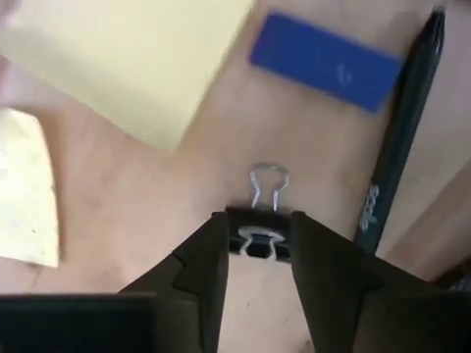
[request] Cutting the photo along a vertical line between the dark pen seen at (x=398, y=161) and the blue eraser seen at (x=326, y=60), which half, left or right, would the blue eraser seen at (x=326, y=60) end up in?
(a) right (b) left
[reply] (b)
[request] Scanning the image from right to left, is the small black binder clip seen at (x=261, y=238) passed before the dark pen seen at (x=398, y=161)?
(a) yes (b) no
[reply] (b)
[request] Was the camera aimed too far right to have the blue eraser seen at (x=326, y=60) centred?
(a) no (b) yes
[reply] (a)
